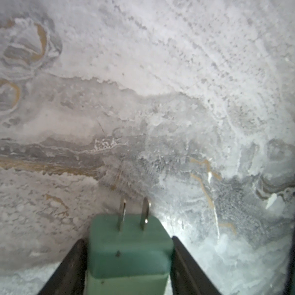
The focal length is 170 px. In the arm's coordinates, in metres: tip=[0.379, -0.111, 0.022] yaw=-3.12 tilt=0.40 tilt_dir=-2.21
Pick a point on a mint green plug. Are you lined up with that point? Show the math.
Mint green plug: pixel (127, 255)
Where the gripper would land: (128, 243)
Offset right in the image ≈ -0.006 m
Offset up in the image ≈ 0.009 m, ignoring height (the point only appears below the landing spot because of the viewpoint)
Image right, in the arm's axes = (cos(yaw), sin(yaw)) = (cos(-3.12), sin(-3.12)) = (-1.000, -0.022)
Image up, in the arm's axes = (-sin(yaw), cos(yaw)) = (0.022, -1.000)
Move = offset right · image right + offset up · image up = -0.006 · (-1.000, -0.022) + 0.009 · (0.022, -1.000) = (0.006, -0.009) m
Goal = tip + move = (0.379, -0.111) + (0.006, -0.009) = (0.385, -0.120) m
Distance to move = √(0.006² + (-0.009)²) = 0.011 m
Lined up (within 0.02 m)? 0.011 < 0.02, so yes
